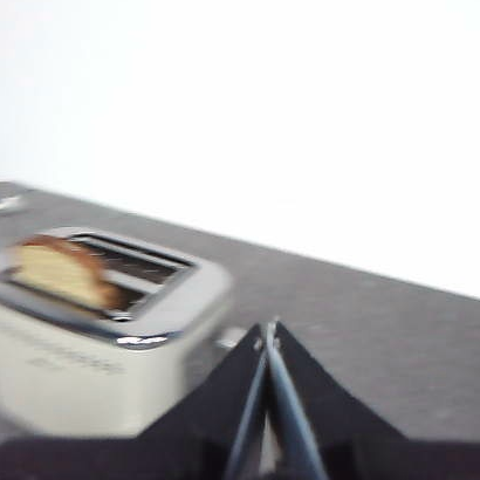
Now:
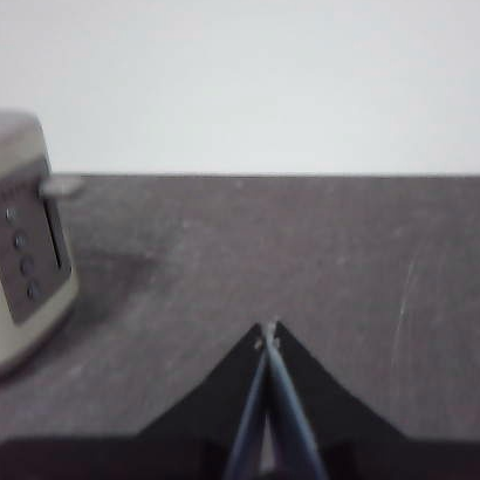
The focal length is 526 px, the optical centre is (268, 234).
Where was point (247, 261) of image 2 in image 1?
[363, 390]
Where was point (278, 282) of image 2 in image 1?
hidden
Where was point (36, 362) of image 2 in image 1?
hidden
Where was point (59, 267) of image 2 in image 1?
hidden
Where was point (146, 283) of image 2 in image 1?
hidden
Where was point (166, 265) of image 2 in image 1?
hidden
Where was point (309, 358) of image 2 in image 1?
on the gripper
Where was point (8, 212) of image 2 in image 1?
[197, 363]
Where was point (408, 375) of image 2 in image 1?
out of view
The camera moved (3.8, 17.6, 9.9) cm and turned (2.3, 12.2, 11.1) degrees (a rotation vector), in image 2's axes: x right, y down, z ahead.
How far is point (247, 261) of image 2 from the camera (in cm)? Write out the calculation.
Same point in image 1: (363, 390)
Lens distortion: small
With the camera's turn undone = (363, 390) rotated by (-2.3, -12.2, -11.1) degrees = (281, 399)
Shift in y = 399 - 261 = 138 px
Pixels from centre = 399 - 234 = 165 px
Depth = (focal length * move down - pixels from centre * move ahead) / shift = (526 * 17.6 - 165 * 9.9) / 138 = (9257.6 - 1633.5) / 138 = 7624.1 / 138 = 55.2 cm
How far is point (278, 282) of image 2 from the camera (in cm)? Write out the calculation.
Same point in image 1: hidden, so can't triangulate
Depth by eye ≈ 50.8 cm
